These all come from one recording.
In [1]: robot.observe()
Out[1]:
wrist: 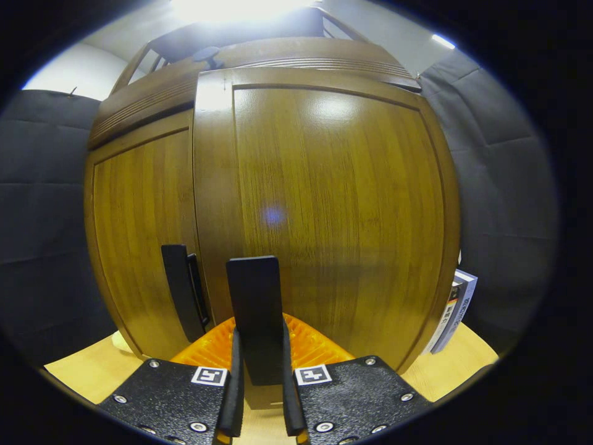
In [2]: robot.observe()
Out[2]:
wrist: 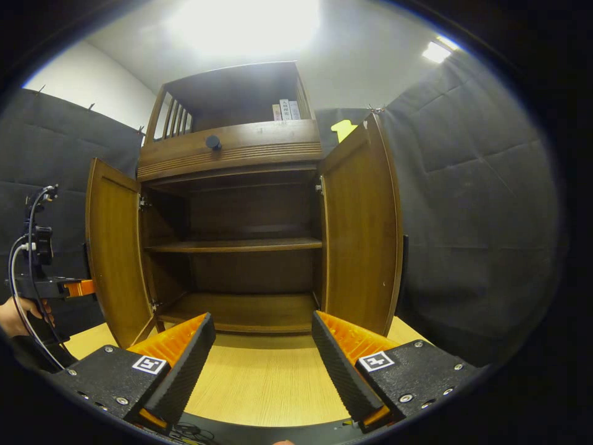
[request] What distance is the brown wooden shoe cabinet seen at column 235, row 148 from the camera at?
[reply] Approx. 19.5 inches
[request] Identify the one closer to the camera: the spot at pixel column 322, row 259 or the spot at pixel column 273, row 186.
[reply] The spot at pixel column 322, row 259
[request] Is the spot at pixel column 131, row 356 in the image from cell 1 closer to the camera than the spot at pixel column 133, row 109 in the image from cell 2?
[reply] Yep
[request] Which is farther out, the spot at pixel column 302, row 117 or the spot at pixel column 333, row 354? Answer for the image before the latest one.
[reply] The spot at pixel column 302, row 117
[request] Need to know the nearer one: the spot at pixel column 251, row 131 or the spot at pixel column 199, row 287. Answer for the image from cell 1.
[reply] The spot at pixel column 251, row 131
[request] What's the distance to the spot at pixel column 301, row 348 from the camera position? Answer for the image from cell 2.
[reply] Approx. 21.2 inches
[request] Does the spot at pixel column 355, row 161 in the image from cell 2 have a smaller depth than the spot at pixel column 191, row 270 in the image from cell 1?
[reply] Nope
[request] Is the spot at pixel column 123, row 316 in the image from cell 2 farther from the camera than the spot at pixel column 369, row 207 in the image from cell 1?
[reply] Yep
